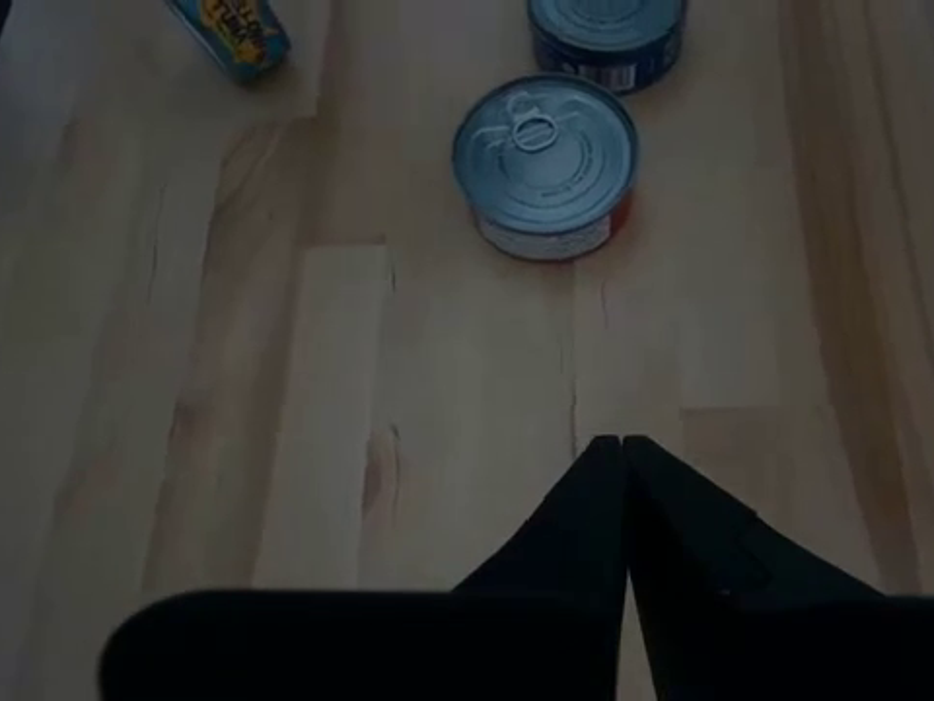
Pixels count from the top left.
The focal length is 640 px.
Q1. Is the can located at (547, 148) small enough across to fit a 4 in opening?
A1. yes

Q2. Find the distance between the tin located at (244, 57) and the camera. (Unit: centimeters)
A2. 33.1 cm

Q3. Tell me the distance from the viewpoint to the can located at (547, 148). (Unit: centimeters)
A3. 29.0 cm

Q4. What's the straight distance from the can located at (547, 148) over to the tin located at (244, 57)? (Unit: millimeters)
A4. 178 mm

